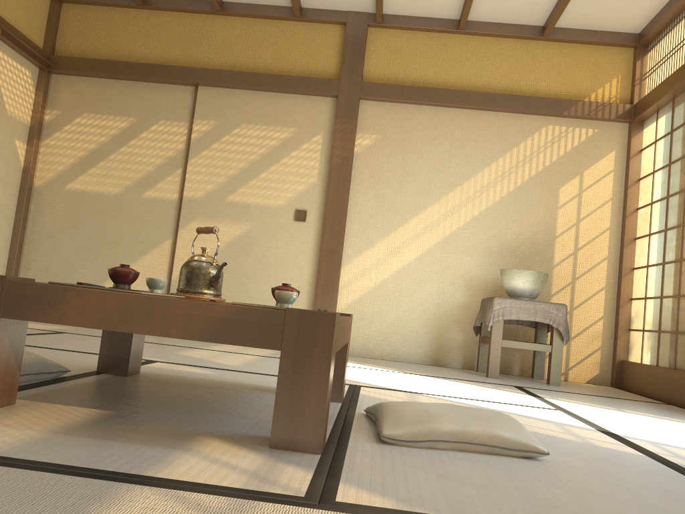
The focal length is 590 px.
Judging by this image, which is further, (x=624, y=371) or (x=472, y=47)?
(x=472, y=47)

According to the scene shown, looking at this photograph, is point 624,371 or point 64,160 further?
point 64,160

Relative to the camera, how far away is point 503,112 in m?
5.13

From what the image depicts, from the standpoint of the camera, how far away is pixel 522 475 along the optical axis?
148 cm

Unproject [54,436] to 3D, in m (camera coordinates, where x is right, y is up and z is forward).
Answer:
(-0.66, -0.41, 1.35)

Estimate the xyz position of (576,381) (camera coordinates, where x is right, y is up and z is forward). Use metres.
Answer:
(1.92, -1.03, 4.88)

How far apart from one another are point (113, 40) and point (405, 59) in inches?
105

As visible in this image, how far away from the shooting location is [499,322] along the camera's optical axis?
14.2ft

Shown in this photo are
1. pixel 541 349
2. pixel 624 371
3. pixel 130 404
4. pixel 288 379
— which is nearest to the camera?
pixel 288 379

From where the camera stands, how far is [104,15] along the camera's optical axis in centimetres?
545

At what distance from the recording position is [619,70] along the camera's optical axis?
5118mm

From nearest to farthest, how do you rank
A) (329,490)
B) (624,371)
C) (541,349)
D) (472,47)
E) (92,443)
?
(329,490), (92,443), (541,349), (624,371), (472,47)

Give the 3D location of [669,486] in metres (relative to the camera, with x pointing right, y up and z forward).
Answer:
(0.85, -0.60, 1.54)

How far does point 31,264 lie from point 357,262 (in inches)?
114

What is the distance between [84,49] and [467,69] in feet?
11.4

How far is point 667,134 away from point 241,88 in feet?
11.5

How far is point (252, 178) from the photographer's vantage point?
205 inches

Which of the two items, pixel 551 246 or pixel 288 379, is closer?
pixel 288 379

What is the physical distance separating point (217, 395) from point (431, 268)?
315 centimetres

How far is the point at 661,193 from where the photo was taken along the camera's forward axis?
453 cm

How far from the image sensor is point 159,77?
5.28 m

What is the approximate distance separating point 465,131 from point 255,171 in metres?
1.87

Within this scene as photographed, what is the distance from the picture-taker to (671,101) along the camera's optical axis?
4.51 m
